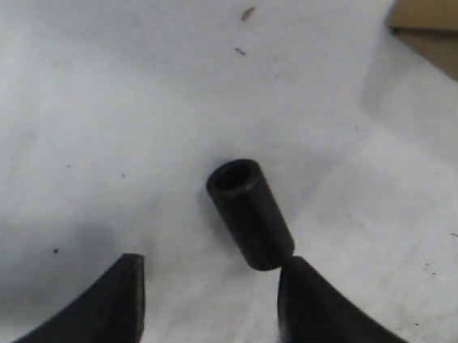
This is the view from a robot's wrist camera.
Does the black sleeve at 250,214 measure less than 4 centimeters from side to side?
Yes.

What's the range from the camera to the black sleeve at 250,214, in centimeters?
About 11.8 centimeters.

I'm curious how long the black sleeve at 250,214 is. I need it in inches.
About 1.5 inches.

